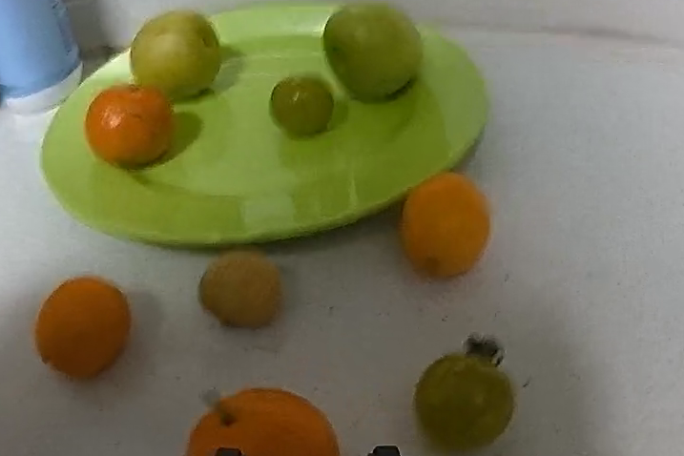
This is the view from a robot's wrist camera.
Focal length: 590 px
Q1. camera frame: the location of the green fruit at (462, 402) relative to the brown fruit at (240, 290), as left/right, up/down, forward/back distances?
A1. right: 6.3 centimeters; down: 3.1 centimeters; back: 3.8 centimeters

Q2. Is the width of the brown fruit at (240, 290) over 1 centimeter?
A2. yes

